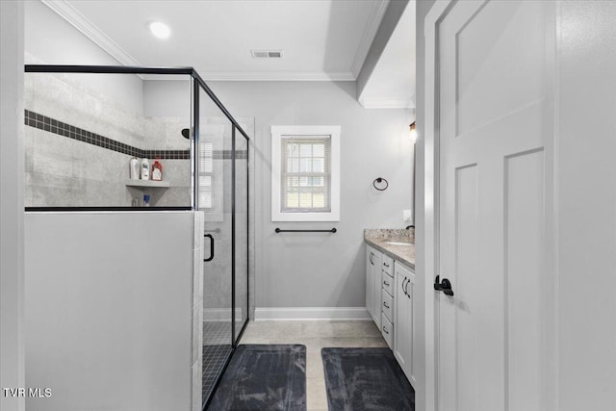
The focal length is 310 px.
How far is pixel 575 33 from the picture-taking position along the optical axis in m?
0.62

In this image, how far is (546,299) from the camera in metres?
0.73

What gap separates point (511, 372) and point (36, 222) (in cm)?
206

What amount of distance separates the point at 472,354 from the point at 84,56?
3.31 meters

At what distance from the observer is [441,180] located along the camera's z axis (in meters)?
1.26

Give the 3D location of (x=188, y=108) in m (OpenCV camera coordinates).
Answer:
(-0.64, -0.52, 1.65)

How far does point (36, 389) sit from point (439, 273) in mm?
2025

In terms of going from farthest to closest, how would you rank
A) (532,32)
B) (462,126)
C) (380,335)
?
(380,335) > (462,126) > (532,32)

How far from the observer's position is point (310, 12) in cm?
228

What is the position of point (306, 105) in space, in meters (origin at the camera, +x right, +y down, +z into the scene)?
(-0.02, -1.08, 3.34)

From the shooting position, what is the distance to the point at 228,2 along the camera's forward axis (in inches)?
86.0

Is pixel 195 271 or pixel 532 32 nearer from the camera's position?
pixel 532 32

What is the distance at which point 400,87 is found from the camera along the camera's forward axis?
9.83ft

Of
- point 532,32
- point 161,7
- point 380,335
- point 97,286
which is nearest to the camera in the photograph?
point 532,32

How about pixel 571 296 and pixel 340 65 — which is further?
pixel 340 65

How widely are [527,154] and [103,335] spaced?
6.36ft

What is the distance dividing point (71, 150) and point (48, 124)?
437mm

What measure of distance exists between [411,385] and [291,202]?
203cm

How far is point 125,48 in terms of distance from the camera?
280 centimetres

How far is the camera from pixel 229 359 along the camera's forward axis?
2.40 meters

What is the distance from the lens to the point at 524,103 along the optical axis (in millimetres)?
799

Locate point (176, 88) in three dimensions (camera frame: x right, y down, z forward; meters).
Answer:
(-0.70, -0.62, 1.64)

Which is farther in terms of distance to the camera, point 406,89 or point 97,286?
point 406,89
